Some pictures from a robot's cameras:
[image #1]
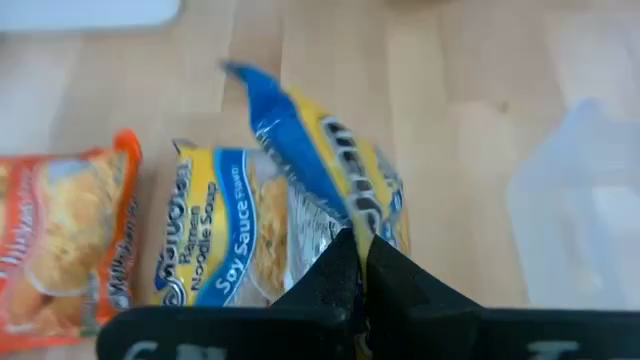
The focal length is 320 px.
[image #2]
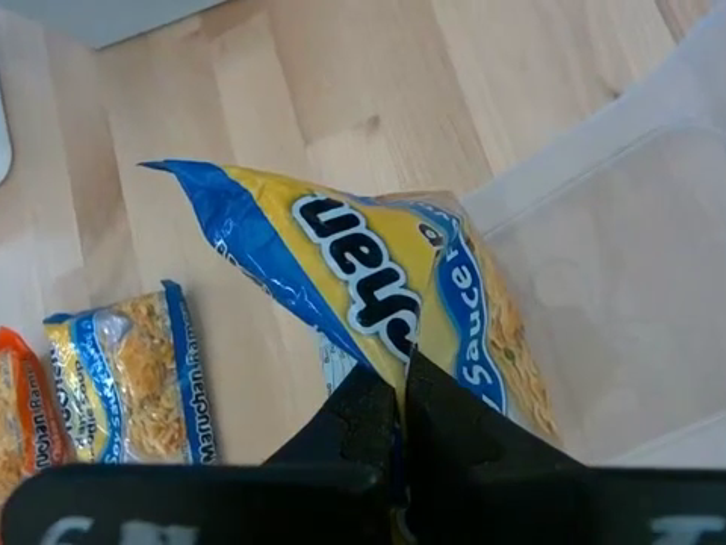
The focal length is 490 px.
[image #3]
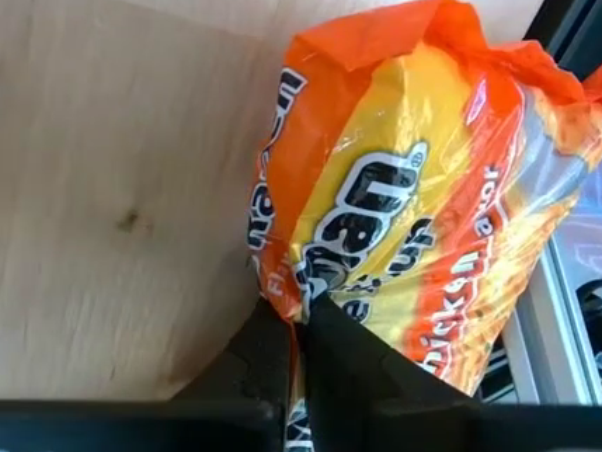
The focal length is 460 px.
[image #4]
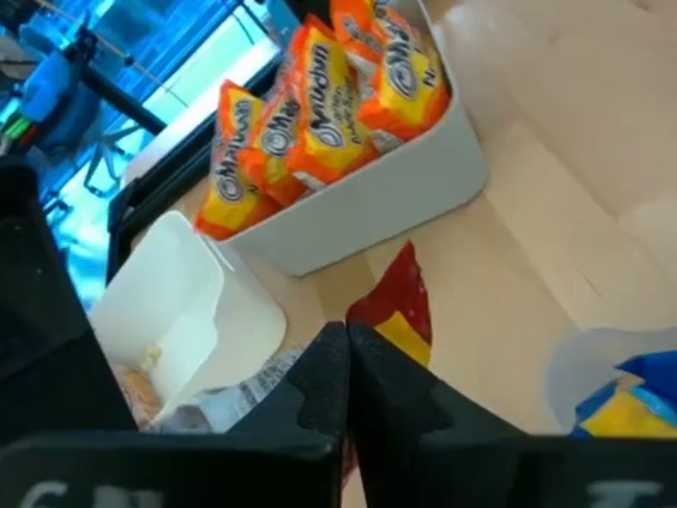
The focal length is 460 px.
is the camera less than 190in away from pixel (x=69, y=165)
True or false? true
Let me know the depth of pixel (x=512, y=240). around 11.3in
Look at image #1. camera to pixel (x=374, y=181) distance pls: around 4.2in
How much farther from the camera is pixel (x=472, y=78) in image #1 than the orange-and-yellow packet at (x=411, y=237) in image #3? 6.7in
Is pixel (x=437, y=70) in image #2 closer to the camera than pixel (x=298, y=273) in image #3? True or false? false
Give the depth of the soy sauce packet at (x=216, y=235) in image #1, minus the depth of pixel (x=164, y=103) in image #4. -89.4in
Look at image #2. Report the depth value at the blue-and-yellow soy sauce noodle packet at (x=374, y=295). around 3.8in
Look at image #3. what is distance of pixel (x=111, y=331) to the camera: around 4.1in
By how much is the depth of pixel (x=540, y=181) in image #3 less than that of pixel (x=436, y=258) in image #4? 7.7in
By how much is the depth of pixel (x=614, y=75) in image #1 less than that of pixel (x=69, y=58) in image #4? 54.4in
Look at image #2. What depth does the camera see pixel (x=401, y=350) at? around 3.6in
